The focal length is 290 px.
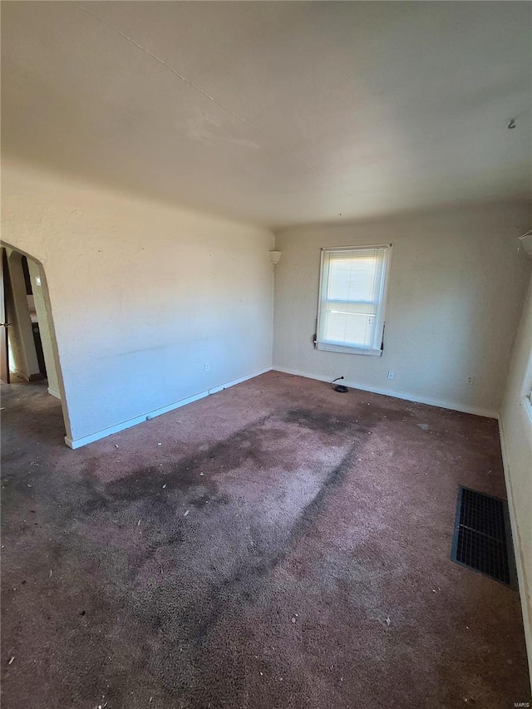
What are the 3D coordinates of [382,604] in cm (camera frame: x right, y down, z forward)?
(56, 121, 140)

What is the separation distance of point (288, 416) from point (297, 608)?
6.83ft

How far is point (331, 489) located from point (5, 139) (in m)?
3.05

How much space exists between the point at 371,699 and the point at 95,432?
2.74m

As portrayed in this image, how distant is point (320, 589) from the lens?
147 cm

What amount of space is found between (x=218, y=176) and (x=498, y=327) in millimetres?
3255

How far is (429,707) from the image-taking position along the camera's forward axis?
3.46ft

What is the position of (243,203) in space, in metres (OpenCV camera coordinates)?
(-0.23, -1.52, 2.92)

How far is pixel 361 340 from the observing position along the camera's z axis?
418cm

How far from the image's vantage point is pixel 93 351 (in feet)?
8.94

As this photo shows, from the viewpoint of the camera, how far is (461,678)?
1138 mm

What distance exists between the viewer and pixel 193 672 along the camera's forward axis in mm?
1143

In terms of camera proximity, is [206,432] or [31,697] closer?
[31,697]

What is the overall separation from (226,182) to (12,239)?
5.41ft

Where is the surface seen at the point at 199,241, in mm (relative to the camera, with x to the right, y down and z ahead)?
(-800, -1368, 3512)

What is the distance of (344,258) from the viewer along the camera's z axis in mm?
4129

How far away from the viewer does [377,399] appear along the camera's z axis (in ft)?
12.8

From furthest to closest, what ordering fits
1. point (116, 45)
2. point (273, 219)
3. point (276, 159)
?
point (273, 219) > point (276, 159) > point (116, 45)

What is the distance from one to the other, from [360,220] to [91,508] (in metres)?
4.02

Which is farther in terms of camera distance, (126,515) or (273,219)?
(273,219)

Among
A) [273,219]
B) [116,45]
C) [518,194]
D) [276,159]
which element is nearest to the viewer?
[116,45]

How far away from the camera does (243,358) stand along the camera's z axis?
452cm
